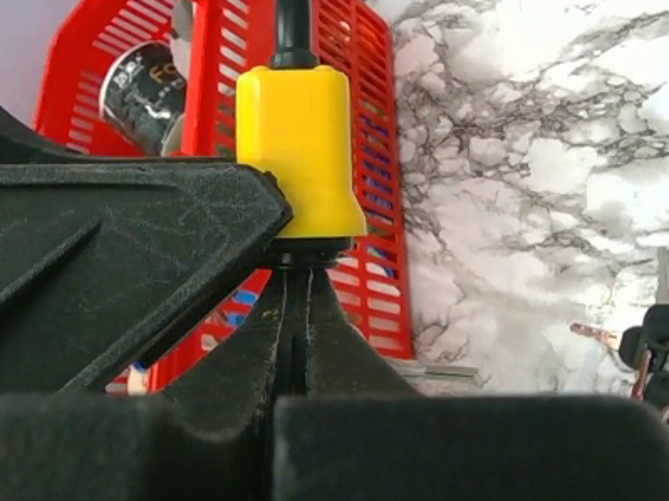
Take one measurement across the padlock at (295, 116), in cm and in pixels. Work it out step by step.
Real size ≈ 2.3 cm
Opposite edges: (235, 124), (349, 110)
Size in pixels = √((349 - 235)² + (124 - 110)²) = 115 px
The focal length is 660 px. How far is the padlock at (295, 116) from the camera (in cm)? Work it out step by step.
Distance = focal length × real size / size in pixels = 660 × 2.3 / 115 = 13.2 cm
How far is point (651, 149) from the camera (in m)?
0.425
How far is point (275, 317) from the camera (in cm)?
11.2
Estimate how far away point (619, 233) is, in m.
0.426
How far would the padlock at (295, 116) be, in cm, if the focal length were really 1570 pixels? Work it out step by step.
Distance = focal length × real size / size in pixels = 1570 × 2.3 / 115 = 31.4 cm
